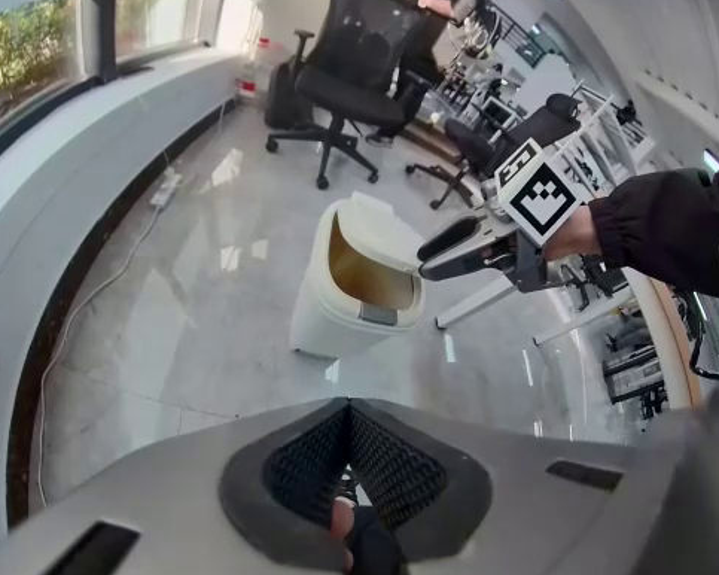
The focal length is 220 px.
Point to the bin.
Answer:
[352, 285]

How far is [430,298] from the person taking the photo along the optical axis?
1001mm

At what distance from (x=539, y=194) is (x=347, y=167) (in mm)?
1275

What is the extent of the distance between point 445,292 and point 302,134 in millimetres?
1108

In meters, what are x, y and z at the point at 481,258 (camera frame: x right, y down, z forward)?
(0.140, -0.033, 0.242)

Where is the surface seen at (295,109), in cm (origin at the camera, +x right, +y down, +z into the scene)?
(-37.3, -109.3, 112.7)

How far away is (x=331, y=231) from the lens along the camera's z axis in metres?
0.394

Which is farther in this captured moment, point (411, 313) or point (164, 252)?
point (164, 252)

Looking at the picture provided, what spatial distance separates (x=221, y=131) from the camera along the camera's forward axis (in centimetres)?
96.8

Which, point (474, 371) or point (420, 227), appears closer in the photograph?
point (474, 371)

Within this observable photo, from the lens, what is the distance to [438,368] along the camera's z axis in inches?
32.79

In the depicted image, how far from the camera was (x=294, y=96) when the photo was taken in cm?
104.8

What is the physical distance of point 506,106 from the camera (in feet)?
9.733

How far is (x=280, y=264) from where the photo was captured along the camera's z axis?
29.62 inches

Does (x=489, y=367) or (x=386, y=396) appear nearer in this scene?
(x=386, y=396)

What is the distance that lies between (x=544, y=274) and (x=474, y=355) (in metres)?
0.831

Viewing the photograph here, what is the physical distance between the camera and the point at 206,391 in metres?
0.480

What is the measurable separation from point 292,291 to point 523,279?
63.9 centimetres
